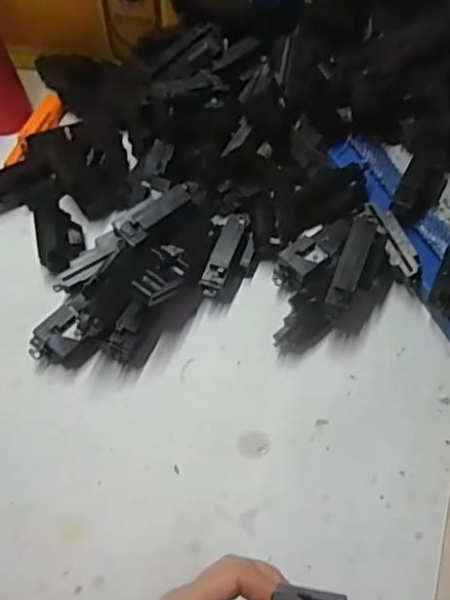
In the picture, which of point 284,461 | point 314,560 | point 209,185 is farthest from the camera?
point 209,185

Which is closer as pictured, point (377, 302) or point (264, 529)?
point (264, 529)

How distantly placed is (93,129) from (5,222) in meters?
0.157

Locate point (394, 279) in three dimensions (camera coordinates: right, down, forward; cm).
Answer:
(17.7, -1.9, 56.1)

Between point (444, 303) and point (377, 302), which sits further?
point (377, 302)

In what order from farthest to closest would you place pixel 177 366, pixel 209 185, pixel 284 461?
pixel 209 185
pixel 177 366
pixel 284 461

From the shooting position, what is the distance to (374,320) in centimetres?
54.0

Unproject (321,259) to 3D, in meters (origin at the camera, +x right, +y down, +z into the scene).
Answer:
(0.097, -0.037, 0.546)

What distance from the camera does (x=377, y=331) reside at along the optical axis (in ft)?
1.744

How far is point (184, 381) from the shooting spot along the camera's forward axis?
528mm

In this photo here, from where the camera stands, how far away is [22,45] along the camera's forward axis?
2.555ft

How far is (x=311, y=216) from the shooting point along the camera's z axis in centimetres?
61.4

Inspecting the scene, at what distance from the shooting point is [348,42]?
680 millimetres

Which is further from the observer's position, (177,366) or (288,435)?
(177,366)

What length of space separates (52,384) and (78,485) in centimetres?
10.8

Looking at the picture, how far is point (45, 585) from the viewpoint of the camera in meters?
0.420

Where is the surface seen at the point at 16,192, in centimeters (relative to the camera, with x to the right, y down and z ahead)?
(-22.2, -10.7, 66.6)

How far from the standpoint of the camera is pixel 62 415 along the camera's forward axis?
515 mm

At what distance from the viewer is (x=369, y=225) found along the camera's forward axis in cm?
51.5

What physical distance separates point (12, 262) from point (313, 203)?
0.326m

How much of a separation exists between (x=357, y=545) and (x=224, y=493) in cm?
12.2

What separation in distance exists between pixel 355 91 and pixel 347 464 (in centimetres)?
41.4

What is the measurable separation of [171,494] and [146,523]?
3.1 centimetres
